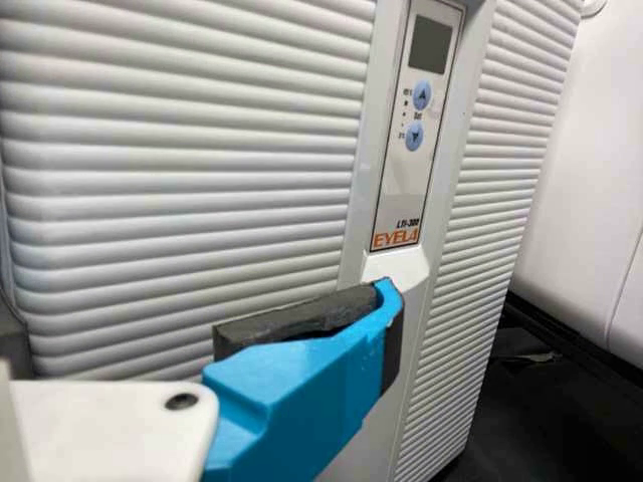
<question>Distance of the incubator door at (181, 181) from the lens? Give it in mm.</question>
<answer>Approximately 148 millimeters.</answer>
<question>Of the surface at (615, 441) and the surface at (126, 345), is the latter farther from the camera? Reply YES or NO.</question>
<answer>NO</answer>
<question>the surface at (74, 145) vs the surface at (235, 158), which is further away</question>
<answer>Farther: the surface at (235, 158)</answer>
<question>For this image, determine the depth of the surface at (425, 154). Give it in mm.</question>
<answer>Roughly 225 millimeters from the viewpoint.</answer>
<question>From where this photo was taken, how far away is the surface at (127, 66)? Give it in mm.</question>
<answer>Close to 128 millimeters.</answer>
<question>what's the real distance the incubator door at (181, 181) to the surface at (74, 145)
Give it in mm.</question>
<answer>Around 32 millimeters.</answer>
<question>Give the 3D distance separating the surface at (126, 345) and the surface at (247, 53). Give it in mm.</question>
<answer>105 millimeters</answer>
